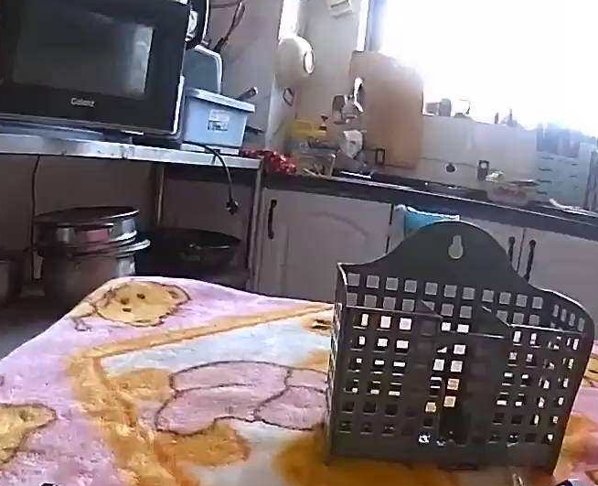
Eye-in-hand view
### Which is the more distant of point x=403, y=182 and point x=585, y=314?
point x=403, y=182

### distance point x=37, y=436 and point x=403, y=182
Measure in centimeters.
197.2

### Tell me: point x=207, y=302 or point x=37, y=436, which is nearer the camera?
point x=37, y=436

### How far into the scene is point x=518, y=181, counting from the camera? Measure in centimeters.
210.3

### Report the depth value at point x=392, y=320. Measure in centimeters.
34.4

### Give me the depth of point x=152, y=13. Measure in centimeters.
95.4

